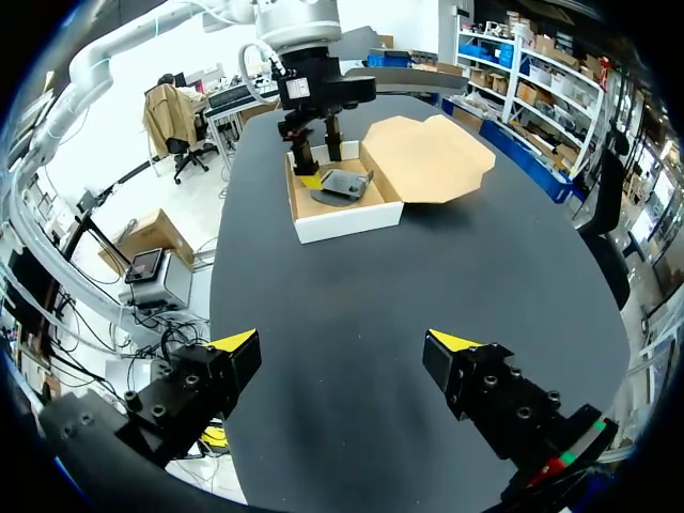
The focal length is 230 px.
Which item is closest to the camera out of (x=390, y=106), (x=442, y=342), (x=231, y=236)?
(x=442, y=342)

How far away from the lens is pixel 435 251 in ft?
0.911

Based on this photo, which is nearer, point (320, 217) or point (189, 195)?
point (320, 217)

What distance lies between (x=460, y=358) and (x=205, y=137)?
9.117 ft

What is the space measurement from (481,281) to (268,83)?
5.944 ft

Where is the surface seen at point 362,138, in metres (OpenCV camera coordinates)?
(0.043, -0.281, 0.481)

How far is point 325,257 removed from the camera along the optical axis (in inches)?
11.10

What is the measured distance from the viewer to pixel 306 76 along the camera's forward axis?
0.198m

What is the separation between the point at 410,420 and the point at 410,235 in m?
0.227

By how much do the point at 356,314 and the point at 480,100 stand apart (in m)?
3.410

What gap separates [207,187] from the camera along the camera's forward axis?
175.7cm

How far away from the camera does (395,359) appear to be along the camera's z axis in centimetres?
20.4

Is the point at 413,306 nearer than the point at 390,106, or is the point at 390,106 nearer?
the point at 413,306

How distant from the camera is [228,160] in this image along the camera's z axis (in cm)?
141.1

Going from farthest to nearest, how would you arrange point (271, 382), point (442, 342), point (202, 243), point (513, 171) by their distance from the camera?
point (202, 243) → point (513, 171) → point (271, 382) → point (442, 342)

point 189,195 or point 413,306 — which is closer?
point 413,306

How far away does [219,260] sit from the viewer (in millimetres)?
289

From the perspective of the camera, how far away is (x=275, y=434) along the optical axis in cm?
16.1

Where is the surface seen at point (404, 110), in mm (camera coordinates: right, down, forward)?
(202, -494, 625)

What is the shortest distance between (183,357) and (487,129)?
2911 mm

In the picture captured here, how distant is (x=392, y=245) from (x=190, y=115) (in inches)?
93.47

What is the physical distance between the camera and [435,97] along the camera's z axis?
202.5 centimetres

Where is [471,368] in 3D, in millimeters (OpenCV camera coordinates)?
(45, 40, 64)
